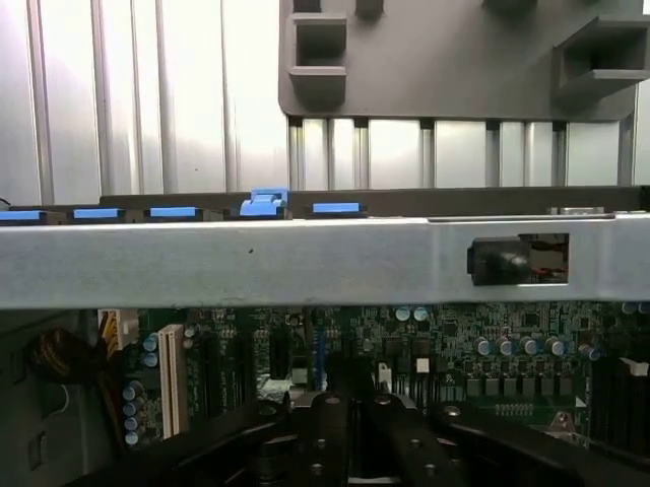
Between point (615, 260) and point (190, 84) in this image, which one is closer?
point (615, 260)

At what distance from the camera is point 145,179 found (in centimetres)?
24.3

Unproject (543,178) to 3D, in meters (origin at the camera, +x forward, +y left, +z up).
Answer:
(0.238, -0.132, 0.042)

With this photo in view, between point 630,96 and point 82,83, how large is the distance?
327mm

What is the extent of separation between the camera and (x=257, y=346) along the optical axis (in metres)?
0.233

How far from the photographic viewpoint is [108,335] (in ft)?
0.674

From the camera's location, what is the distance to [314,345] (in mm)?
231

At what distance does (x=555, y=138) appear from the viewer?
0.779 ft

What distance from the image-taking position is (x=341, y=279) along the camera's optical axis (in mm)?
78

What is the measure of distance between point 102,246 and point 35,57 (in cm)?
23.9

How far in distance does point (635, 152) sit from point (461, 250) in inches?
9.11

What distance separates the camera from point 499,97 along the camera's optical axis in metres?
0.232

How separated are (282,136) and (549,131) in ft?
0.525

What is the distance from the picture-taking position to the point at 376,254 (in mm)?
77

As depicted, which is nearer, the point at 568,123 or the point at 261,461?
the point at 261,461

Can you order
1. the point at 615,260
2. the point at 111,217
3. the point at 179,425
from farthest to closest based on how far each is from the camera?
1. the point at 179,425
2. the point at 111,217
3. the point at 615,260

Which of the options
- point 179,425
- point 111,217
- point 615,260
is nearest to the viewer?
point 615,260

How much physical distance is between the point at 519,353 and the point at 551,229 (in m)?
0.177

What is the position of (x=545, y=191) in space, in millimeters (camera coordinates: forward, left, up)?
(225, -126, 33)

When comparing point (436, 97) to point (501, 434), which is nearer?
point (501, 434)

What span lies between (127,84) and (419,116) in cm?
17.7

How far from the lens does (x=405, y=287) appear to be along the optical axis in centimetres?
7.8

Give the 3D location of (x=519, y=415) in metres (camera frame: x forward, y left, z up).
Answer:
(0.230, -0.114, -0.097)
